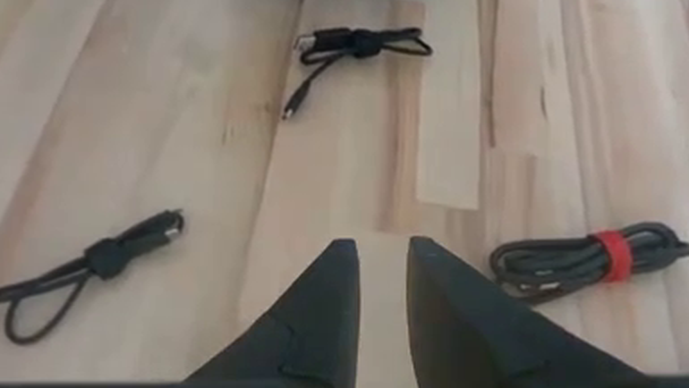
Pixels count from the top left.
Need depth of the surface at 321,81 from the camera.
=> Approx. 39.8 cm.
How far back from the lens is the surface at 439,363?
=> Approx. 8.7 cm.
Is the surface at 512,79 in excess of 80 cm from the lens? Return a boolean.
=> False
Is the surface at 31,11 at less than 22 cm from the camera? Return a boolean.
=> False
Any idea how far the surface at 31,11 is from the surface at 401,251?
=> Approx. 29.9 cm.
delta depth the surface at 637,4 vs the surface at 401,251?
=> Approx. 14.4 cm.
Estimate the distance between the camera and the surface at 421,22.
=> Approx. 44.0 cm.
